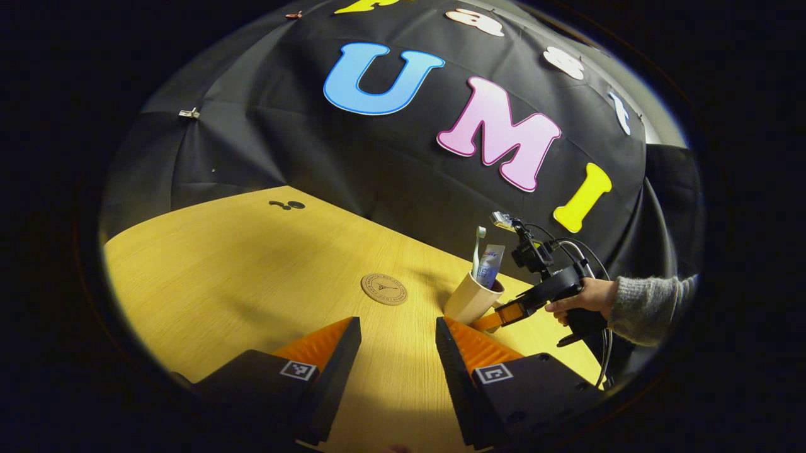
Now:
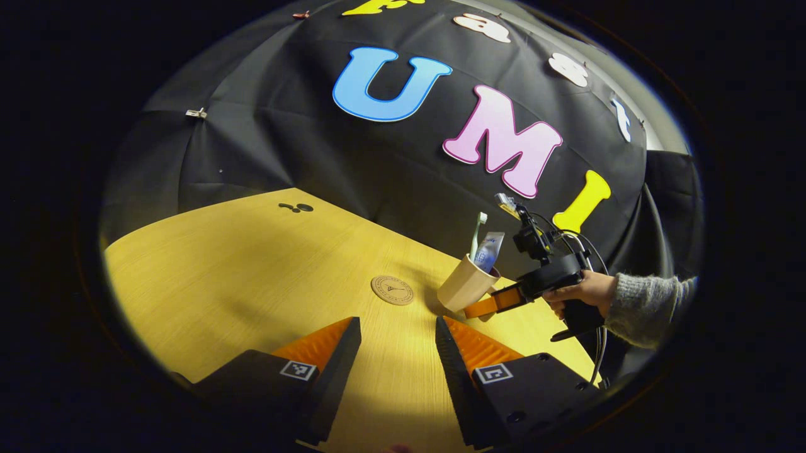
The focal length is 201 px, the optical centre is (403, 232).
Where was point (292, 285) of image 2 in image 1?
[278, 283]
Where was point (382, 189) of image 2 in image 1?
[376, 184]
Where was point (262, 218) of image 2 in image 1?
[253, 216]
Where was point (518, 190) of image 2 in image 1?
[517, 184]
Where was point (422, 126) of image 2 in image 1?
[414, 118]
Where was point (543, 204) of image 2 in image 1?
[543, 198]
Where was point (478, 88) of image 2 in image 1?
[472, 80]
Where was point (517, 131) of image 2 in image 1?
[514, 122]
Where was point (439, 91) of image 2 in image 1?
[431, 83]
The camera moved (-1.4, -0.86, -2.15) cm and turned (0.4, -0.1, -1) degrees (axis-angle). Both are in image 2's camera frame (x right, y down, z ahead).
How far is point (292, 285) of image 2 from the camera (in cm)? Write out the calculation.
Same point in image 1: (278, 283)
Lens distortion: too large to triangulate
Depth ≈ 26.9 cm
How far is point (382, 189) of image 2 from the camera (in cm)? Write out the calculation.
Same point in image 1: (376, 184)
Lens distortion: small
Corrected for the turn = (376, 184) rotated by (-0.4, 0.1, 1) degrees = (377, 185)
Disparity in x = 377 - 382 = -5 px, too small to triangulate
Depth ≈ 62.1 cm
